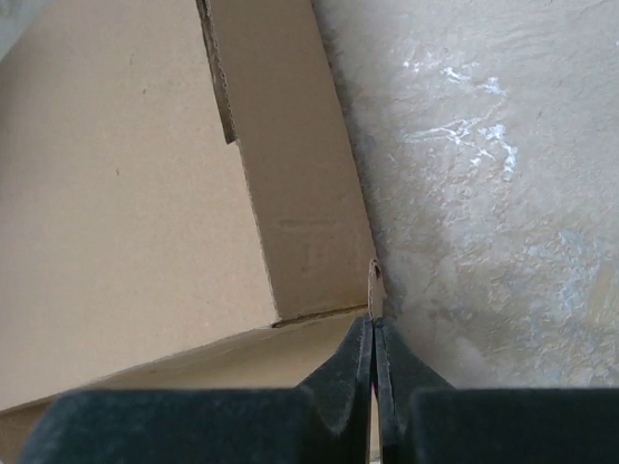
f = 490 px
the point at (570,330) camera depth (metres):
0.160
the point at (39,99) z-depth (metres):
0.261
camera-to-point at (276,223) distance (metres):
0.162
Distance (the point at (9,373), the point at (152,73)) (metres):
0.188
est. distance the point at (276,223) to the point at (606,134) (metres):
0.116
